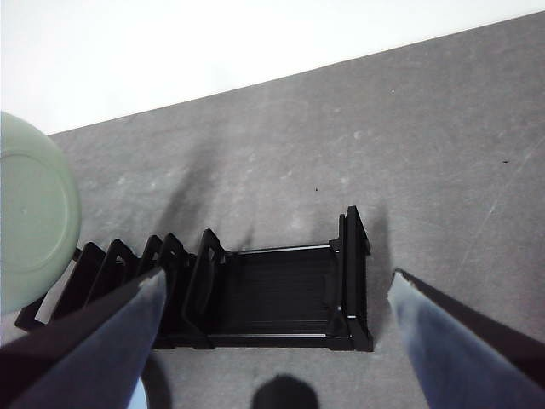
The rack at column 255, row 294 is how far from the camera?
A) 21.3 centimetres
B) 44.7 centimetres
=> B)
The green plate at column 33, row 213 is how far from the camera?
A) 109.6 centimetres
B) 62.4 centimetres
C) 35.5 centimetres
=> C)
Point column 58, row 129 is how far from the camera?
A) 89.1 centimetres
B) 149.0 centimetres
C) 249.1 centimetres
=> A)
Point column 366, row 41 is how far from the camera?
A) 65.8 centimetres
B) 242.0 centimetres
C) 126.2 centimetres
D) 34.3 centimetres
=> A)
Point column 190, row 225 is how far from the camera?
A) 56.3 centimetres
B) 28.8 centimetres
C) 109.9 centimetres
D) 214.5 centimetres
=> A)
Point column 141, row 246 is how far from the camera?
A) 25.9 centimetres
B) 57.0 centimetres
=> B)
